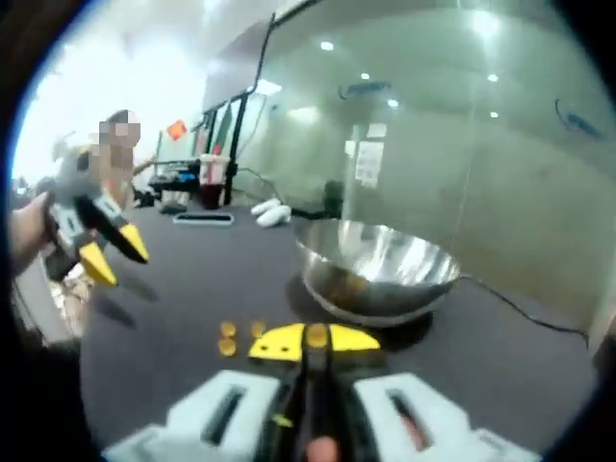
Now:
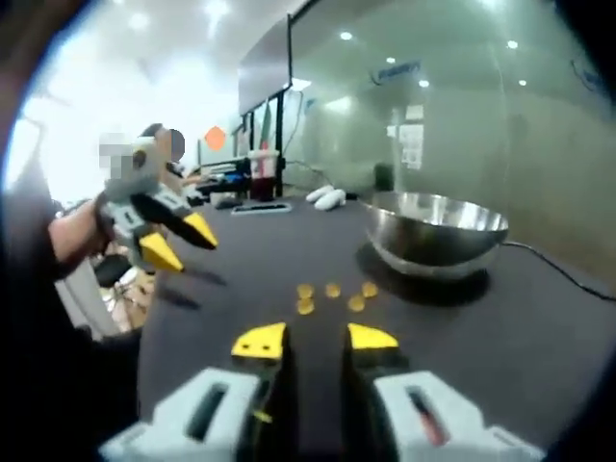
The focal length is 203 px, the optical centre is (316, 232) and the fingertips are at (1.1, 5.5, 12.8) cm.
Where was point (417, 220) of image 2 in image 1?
[348, 272]
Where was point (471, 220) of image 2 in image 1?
[417, 260]
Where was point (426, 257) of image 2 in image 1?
[357, 307]
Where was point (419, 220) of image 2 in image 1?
[353, 270]
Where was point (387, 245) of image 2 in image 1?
[316, 288]
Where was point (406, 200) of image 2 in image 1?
[348, 232]
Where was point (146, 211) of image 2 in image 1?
[87, 217]
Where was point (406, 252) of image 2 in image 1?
[336, 299]
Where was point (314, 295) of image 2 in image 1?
[236, 335]
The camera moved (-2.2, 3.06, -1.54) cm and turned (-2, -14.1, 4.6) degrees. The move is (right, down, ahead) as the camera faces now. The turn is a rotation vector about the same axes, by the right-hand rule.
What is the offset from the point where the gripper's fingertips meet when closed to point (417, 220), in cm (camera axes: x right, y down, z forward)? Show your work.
In image 1: (348, 272)
Lens distortion: small
With the camera's turn undone = (348, 272) rotated by (2, 14.1, -4.6) degrees = (405, 262)
Shift in y = 262 - 220 = 42 px
Pixels from centre = 262 - 232 = 30 px
Depth = (focal length · move down - pixels from centre · move ahead) / shift = (203 · 3.06 - 30 · (-1.54)) / 42 = (621.18 - (-46.2)) / 42 = 667.38 / 42 = 15.9 cm
Right of the camera ≈ 8.7 cm
Down from the camera ≈ -1.0 cm
Offset = (right, down, depth) - fingertips = (8.7, -1.0, 15.9) - (1.1, 5.5, 12.8) = (7.6, -6.5, 3.1) cm
Between the fingers? no
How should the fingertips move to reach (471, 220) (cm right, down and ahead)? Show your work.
In image 1: (417, 260)
Lens distortion: too large to triangulate
Estimated depth ≈ 23.6 cm
Right of the camera ≈ 22.9 cm
Down from the camera ≈ -1.8 cm
Offset = (right, down, depth) - fingertips = (22.9, -1.8, 23.6) - (1.1, 5.5, 12.8) = (21.8, -7.3, 10.8) cm
Between the fingers? no
